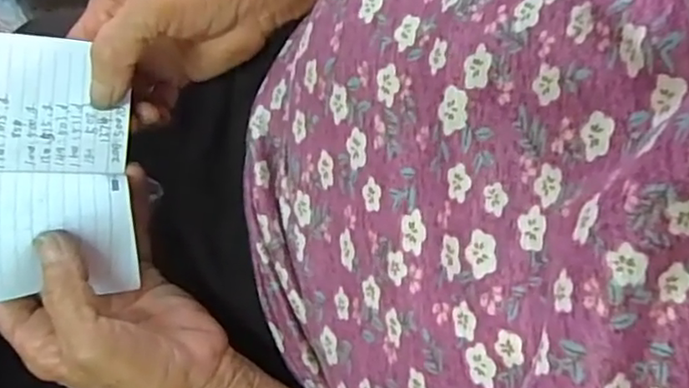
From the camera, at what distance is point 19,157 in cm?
27.6

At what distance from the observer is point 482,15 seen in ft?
0.70

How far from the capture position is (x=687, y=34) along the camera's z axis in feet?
0.53

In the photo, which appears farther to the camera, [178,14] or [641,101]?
[178,14]

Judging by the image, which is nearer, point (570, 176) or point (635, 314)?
point (635, 314)

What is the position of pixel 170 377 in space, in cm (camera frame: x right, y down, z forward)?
(-7.1, 7.5, 24.8)

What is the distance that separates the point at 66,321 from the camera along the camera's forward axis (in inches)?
9.53

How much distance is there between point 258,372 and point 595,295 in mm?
174

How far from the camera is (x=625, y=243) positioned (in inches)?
6.20

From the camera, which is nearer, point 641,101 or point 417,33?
point 641,101

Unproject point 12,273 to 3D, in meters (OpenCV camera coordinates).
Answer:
(-0.145, 0.035, 0.257)

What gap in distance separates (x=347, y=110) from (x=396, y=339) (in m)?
0.09

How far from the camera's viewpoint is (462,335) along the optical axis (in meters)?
0.21

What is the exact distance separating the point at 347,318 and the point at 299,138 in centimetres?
7.7

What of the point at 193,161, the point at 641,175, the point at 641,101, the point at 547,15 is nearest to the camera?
the point at 641,175

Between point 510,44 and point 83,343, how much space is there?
0.19 meters

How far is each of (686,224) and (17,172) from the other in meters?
0.26

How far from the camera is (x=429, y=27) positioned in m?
0.23

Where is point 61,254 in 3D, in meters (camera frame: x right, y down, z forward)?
(-0.120, 0.026, 0.252)

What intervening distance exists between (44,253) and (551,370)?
0.20 metres

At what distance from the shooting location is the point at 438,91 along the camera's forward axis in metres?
0.21

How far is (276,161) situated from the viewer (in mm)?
284

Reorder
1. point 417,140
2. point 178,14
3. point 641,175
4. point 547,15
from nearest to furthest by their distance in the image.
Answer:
1. point 641,175
2. point 547,15
3. point 417,140
4. point 178,14
